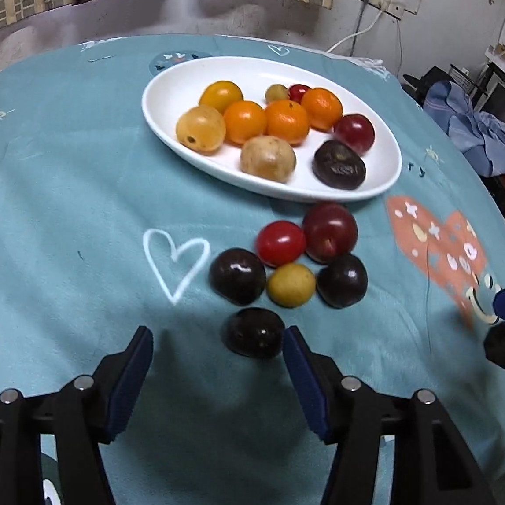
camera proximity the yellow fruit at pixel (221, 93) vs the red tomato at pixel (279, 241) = the red tomato
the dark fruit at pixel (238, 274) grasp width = 31 millimeters
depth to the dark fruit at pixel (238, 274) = 140 millimeters
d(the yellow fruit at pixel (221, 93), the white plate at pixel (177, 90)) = 64 millimeters
